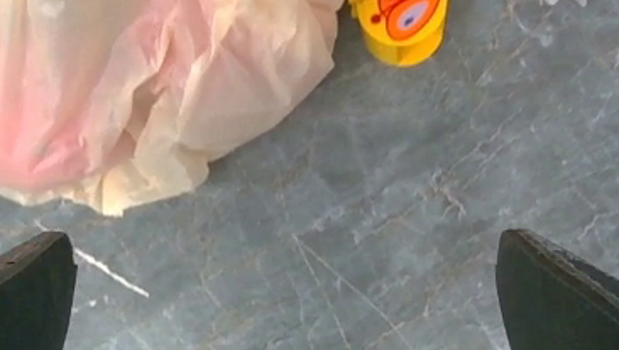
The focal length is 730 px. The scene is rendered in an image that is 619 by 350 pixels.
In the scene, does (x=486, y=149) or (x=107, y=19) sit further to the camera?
(x=486, y=149)

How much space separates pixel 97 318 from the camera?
344mm

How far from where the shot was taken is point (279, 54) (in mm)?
269

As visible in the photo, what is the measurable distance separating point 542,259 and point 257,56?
6.41 inches

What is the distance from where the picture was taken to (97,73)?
0.27m

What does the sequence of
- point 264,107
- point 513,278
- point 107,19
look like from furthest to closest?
point 264,107 > point 107,19 > point 513,278

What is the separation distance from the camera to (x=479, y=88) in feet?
1.10

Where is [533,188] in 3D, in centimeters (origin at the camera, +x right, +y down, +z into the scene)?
(9.9, 0.6, 32.6)

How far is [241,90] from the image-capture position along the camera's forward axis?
276mm

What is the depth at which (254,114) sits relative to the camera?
0.29 meters

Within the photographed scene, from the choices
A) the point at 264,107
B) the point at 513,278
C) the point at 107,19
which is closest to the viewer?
the point at 513,278

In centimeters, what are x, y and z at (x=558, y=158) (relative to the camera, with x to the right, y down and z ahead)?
(11.1, -0.8, 32.7)

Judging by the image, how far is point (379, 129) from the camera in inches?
13.35

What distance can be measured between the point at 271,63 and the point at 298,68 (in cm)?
1.3

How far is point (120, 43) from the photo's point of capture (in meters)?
0.27

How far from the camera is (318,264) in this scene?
33.4cm

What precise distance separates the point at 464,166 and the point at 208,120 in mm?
120

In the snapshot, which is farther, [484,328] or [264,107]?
[484,328]

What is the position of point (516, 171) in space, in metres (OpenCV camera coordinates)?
(0.092, -0.002, 0.328)

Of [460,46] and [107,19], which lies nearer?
[107,19]

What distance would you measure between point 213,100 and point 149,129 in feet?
0.11

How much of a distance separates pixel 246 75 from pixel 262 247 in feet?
0.32

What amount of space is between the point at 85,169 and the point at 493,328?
7.37 inches
